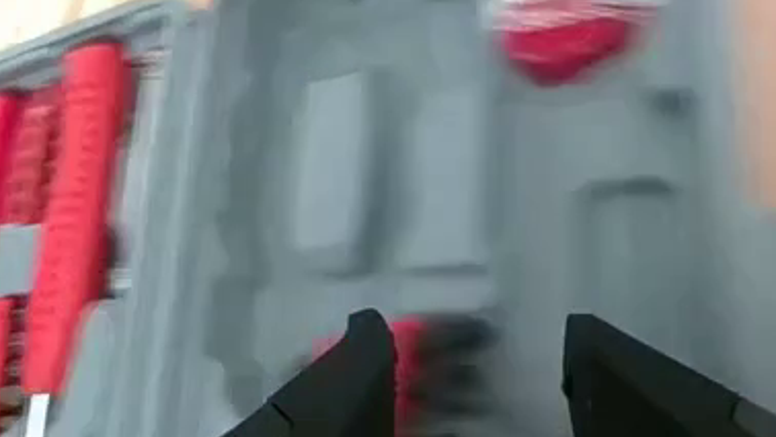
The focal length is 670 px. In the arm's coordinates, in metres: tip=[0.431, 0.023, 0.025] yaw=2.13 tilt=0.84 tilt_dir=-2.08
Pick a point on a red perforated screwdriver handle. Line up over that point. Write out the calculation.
Red perforated screwdriver handle: at (72, 255)
Spot straight below the gripper: (526, 362)
Error right in the picture: about -0.120 m
Error up in the picture: about 0.035 m
Picture right, in the arm's axes = (cos(yaw), sin(yaw)) = (cos(2.13), sin(2.13)) = (-0.531, 0.848)
Picture up, in the arm's axes = (-sin(yaw), cos(yaw)) = (-0.848, -0.531)
Move = error right * picture right + error up * picture up = -0.120 * (-0.531, 0.848) + 0.035 * (-0.848, -0.531) = (0.034, -0.120) m
Goal = tip + move = (0.431, 0.023) + (0.034, -0.120) = (0.465, -0.097) m
Distance to move = sqrt(0.034^2 + (-0.120)^2) = 0.125 m
Lined up before moving (within 0.02 m)? 0.125 >= 0.02, so no
